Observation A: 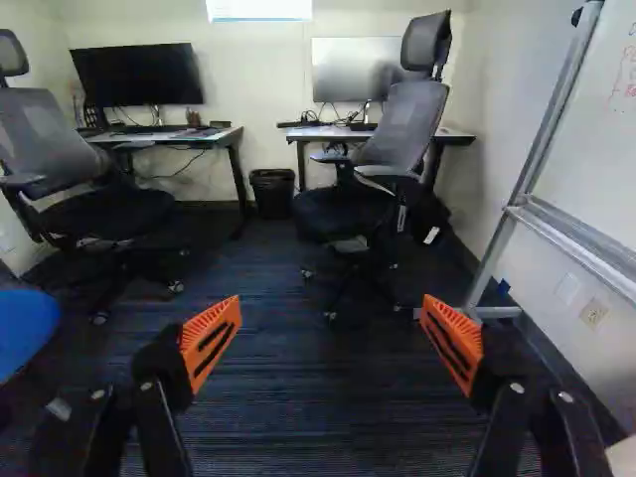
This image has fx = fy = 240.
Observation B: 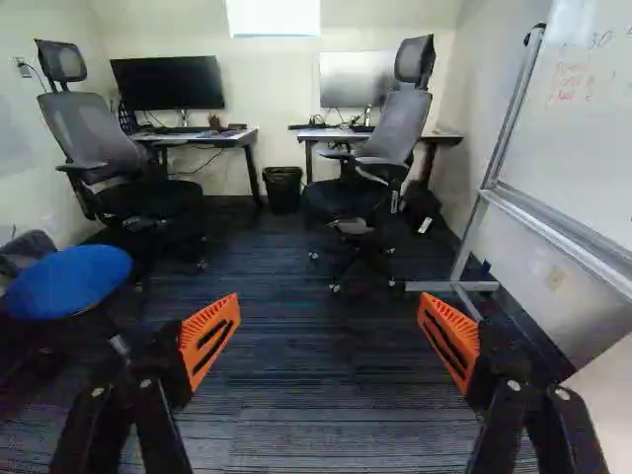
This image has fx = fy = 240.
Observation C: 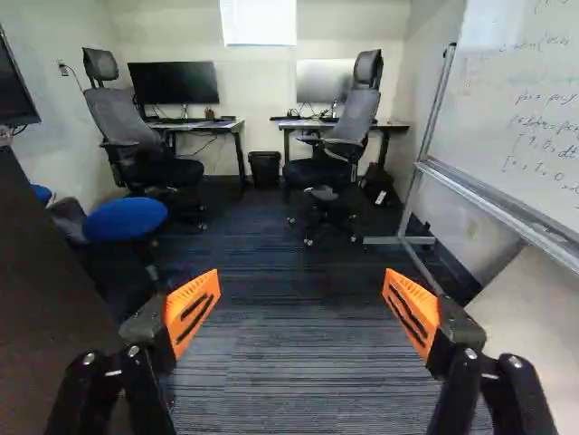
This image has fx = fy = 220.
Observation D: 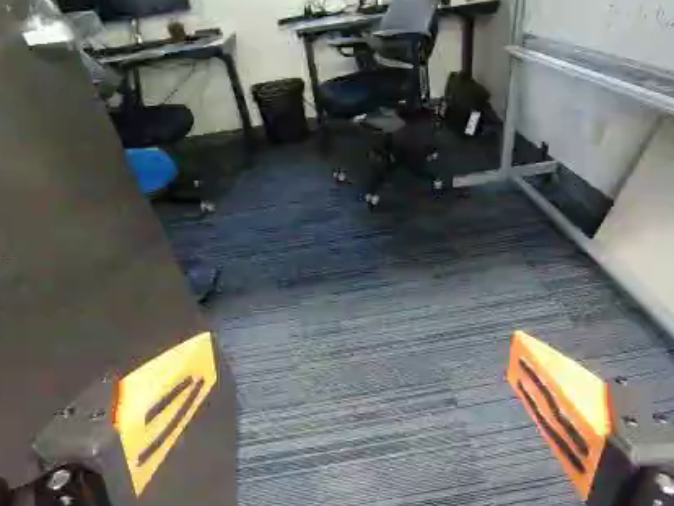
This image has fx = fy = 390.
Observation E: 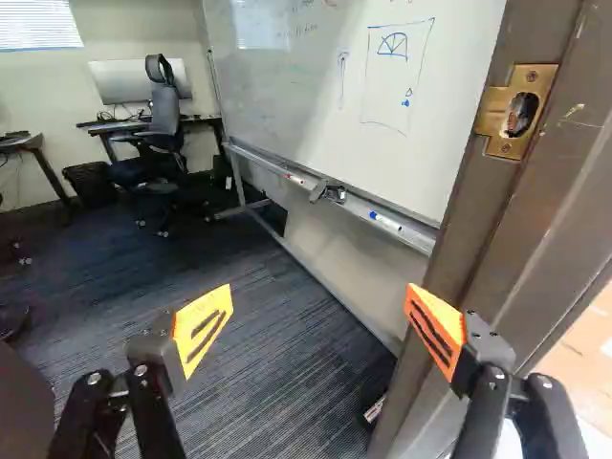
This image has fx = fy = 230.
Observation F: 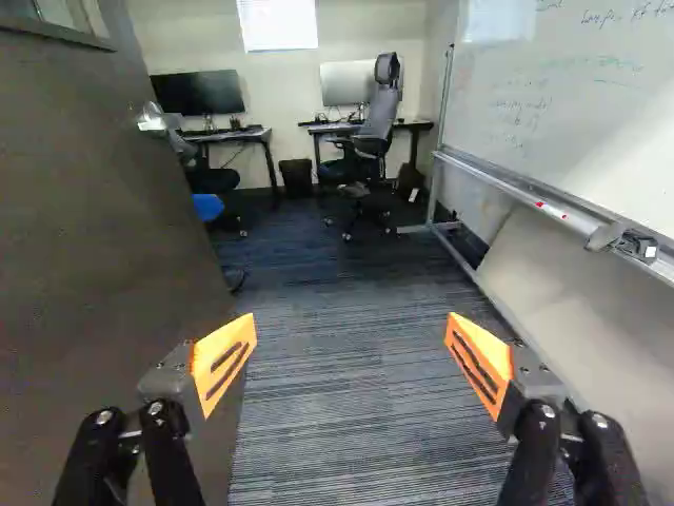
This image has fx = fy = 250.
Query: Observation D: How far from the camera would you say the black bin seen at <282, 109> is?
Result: 2.82 m
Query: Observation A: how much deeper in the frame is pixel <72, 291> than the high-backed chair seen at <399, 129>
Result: 0.38 m
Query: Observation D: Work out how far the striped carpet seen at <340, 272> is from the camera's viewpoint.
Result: 1.59 m
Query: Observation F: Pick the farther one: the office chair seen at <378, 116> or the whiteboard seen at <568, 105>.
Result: the office chair
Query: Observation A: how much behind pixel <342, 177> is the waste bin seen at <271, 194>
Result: 0.69 m
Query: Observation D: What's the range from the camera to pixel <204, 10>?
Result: 2.64 m
